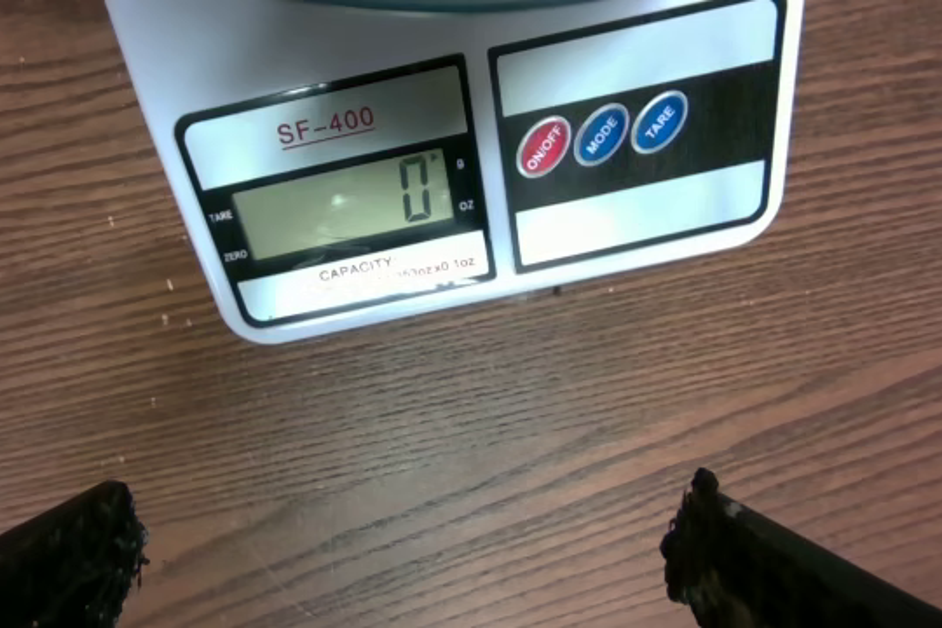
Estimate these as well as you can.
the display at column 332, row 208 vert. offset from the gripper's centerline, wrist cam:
Up by 34 mm.
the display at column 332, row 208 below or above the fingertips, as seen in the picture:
Above.
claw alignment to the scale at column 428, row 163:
Right by 3 mm; up by 45 mm.
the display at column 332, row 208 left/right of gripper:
Left.
